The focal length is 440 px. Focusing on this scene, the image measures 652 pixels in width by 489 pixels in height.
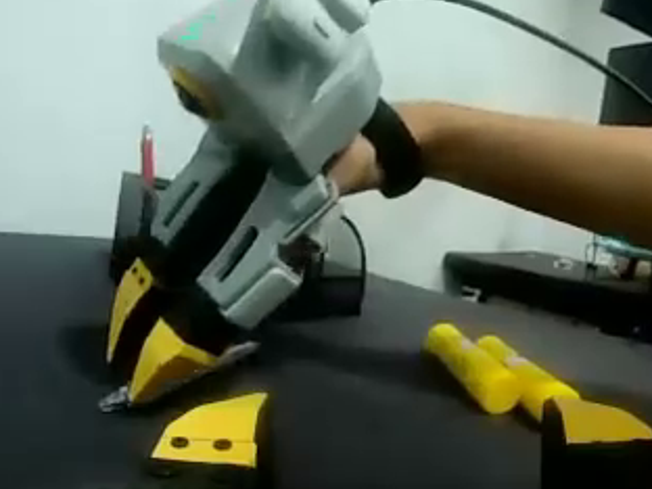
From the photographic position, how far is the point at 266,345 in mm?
320

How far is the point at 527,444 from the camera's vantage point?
0.215 meters

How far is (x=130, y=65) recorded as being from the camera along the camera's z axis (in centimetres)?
51.5

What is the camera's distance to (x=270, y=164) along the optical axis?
0.175 m

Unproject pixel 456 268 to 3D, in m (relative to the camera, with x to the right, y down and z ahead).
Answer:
(0.398, 0.077, 1.314)

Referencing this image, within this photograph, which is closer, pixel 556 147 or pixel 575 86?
pixel 556 147

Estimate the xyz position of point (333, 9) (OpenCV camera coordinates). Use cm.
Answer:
(0.0, -7.8, 13.3)

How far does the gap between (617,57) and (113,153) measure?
1.279m

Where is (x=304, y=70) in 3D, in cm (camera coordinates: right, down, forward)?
(-0.9, -5.9, 14.2)

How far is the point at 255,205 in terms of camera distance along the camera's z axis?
6.99 inches

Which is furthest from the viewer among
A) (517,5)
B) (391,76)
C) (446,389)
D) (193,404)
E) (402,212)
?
(517,5)

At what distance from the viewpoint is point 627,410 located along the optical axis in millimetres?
256

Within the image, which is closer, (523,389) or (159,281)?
(159,281)

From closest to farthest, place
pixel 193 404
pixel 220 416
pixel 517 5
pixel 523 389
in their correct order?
pixel 220 416
pixel 193 404
pixel 523 389
pixel 517 5

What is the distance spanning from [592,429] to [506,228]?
66.93 inches

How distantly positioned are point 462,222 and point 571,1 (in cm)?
149.1

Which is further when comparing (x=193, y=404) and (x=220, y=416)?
(x=193, y=404)

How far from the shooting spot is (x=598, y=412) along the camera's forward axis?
9.0cm

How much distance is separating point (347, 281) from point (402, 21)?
72.8 cm

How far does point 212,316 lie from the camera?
6.75 inches

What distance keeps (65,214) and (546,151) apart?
1.779ft

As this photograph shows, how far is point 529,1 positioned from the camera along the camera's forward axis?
1.387 m

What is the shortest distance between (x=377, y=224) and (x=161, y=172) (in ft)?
1.778
